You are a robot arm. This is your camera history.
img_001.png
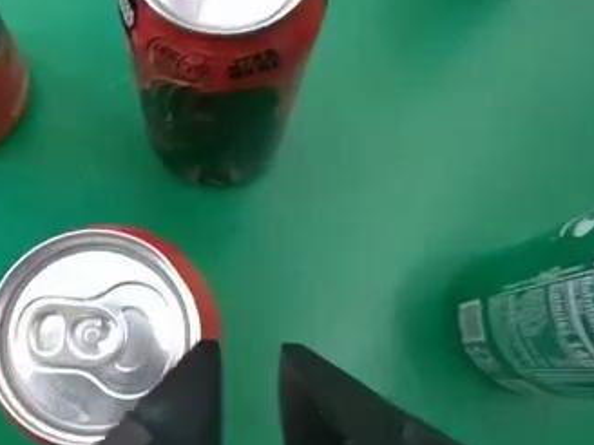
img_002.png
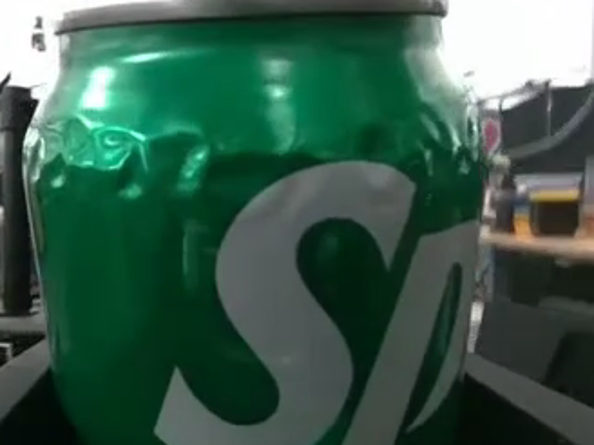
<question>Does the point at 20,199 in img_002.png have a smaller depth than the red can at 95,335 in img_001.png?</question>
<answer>Nope</answer>
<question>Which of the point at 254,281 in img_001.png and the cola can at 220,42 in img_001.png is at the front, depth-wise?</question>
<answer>cola can at 220,42 in img_001.png</answer>
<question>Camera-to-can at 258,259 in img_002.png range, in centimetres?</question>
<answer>6.5</answer>
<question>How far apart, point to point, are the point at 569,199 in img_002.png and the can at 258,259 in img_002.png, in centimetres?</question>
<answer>275.2</answer>
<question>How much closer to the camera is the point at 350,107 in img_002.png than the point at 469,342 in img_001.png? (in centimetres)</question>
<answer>19.5</answer>
